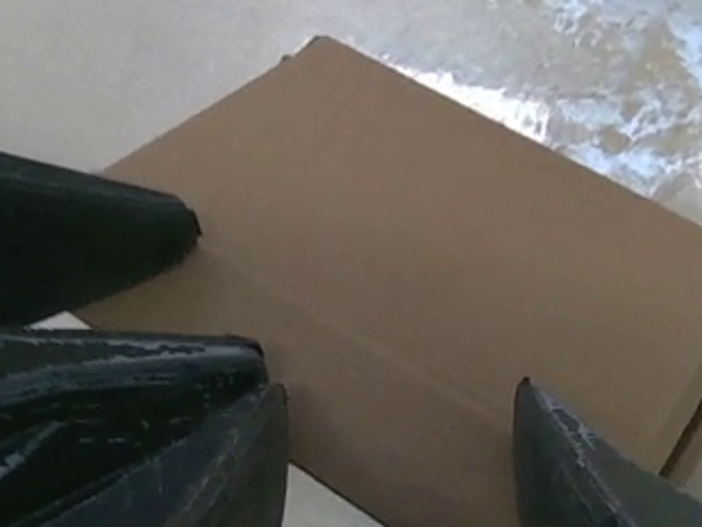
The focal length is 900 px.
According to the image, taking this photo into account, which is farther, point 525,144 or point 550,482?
point 525,144

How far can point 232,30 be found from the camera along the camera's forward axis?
27.8cm

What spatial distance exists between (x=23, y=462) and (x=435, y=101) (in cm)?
12.9

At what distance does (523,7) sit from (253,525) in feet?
0.574

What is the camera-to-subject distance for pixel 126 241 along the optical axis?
0.532 feet

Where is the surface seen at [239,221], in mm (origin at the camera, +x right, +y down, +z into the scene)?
(-22, -8, 181)

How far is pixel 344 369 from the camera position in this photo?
0.521 ft

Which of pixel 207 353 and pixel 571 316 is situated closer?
pixel 207 353

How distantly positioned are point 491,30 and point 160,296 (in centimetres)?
12.7

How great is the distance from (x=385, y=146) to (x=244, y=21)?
97mm

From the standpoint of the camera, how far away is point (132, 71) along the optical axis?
0.957 feet

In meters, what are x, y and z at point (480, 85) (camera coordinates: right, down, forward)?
(0.036, -0.049, 0.247)

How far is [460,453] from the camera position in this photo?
14.8 cm

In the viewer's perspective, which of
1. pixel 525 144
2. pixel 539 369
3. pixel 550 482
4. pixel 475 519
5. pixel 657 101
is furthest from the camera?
pixel 657 101

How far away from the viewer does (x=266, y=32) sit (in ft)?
0.897

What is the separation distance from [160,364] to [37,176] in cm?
3.9

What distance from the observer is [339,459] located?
149 mm

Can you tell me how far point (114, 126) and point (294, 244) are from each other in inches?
5.43

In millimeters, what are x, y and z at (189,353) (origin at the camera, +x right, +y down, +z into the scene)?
(-25, 14, 143)

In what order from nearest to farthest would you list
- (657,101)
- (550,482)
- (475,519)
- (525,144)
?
(550,482) → (475,519) → (525,144) → (657,101)

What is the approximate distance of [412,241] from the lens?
181 millimetres

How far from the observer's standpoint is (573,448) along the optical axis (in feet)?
0.355

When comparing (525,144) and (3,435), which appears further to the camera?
(525,144)
